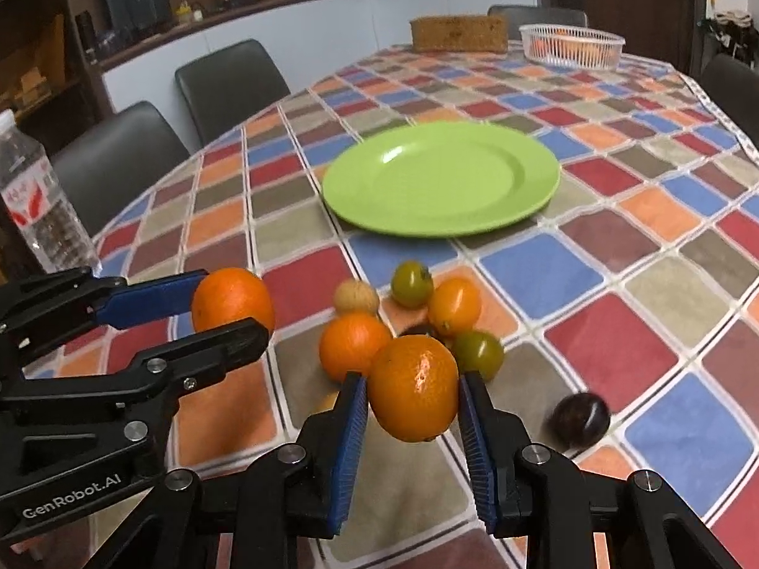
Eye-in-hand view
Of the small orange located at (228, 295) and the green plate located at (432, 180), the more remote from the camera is the green plate.
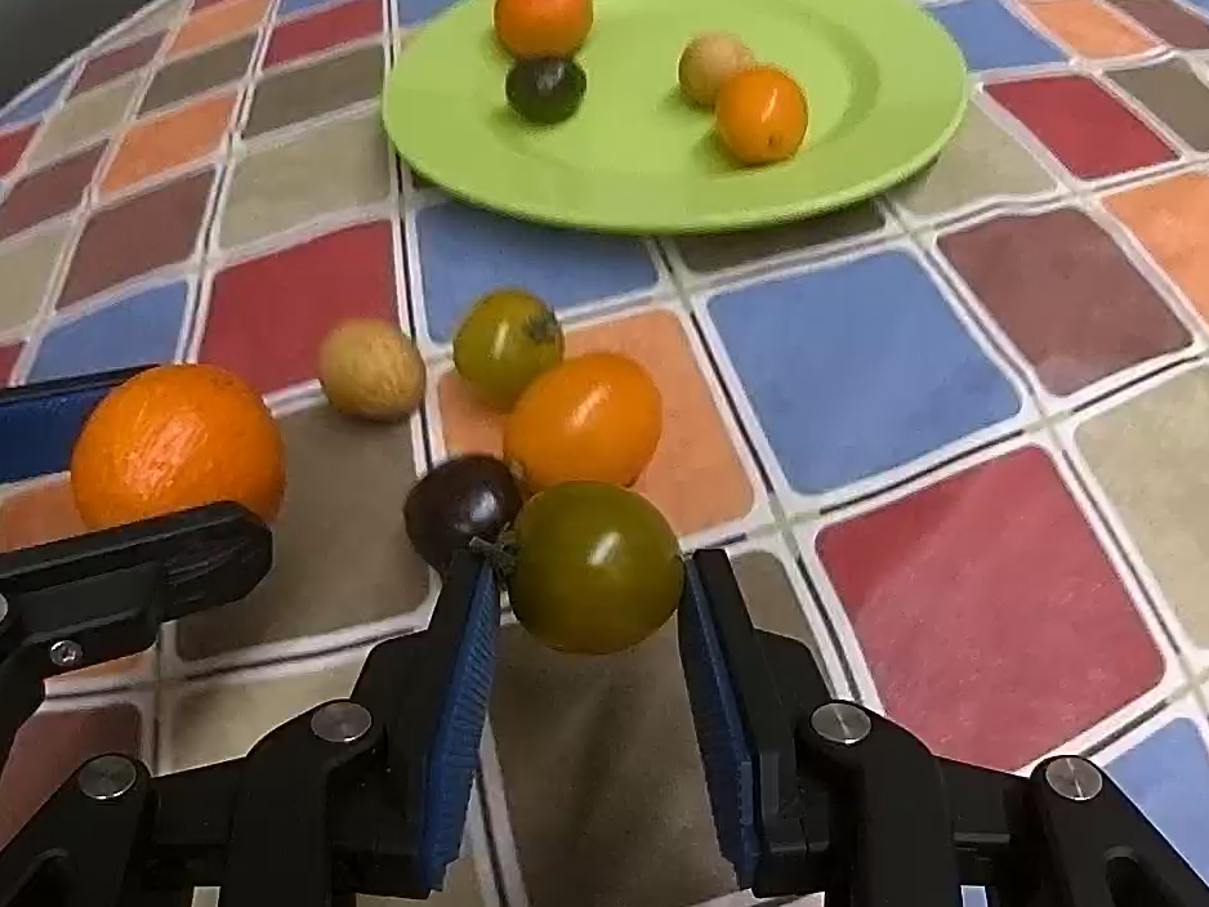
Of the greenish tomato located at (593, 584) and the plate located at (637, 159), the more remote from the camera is the plate.
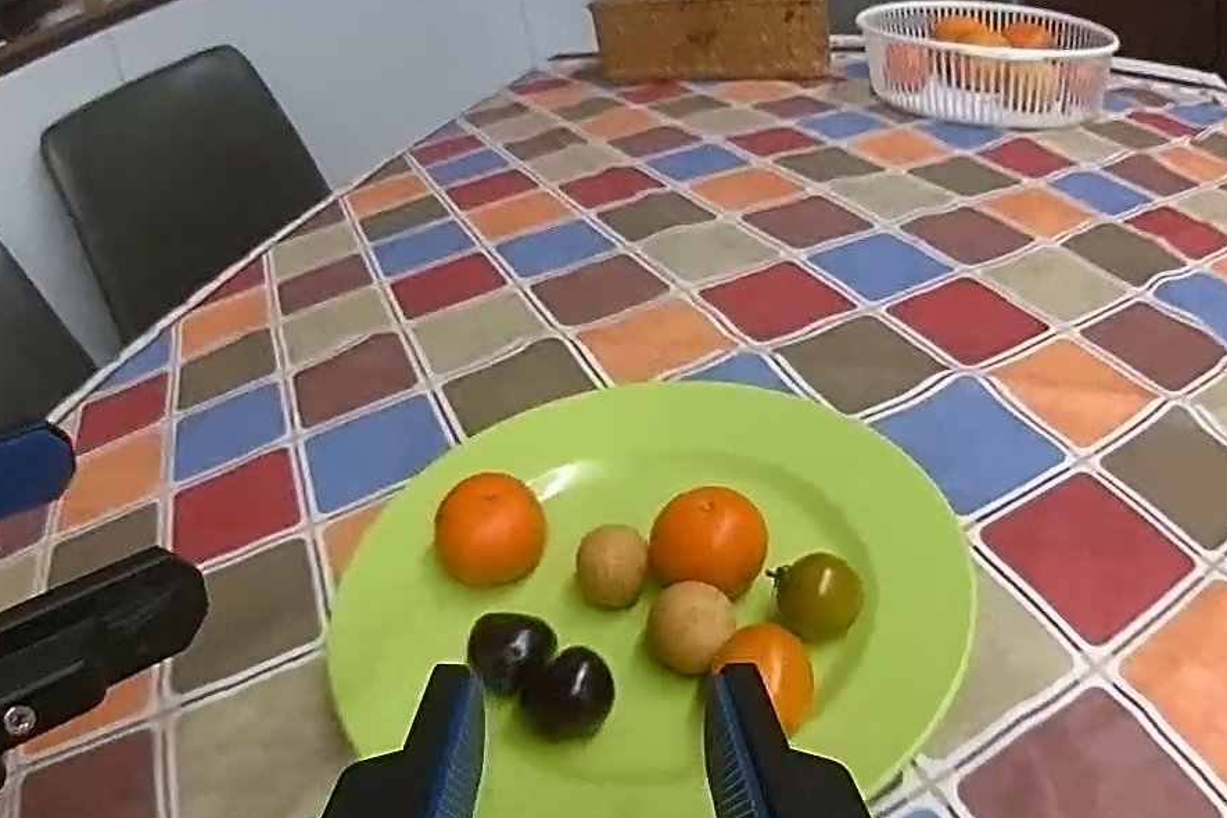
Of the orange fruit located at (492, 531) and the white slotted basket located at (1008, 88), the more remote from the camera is the white slotted basket.
